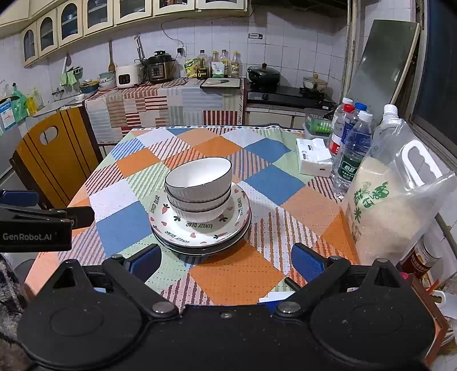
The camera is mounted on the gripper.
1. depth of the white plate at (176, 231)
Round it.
Approximately 37 centimeters.
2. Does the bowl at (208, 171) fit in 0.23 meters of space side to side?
Yes.
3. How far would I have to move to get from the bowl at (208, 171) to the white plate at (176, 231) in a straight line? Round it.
Approximately 12 centimeters.
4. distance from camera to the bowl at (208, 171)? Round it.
Approximately 35 centimeters.
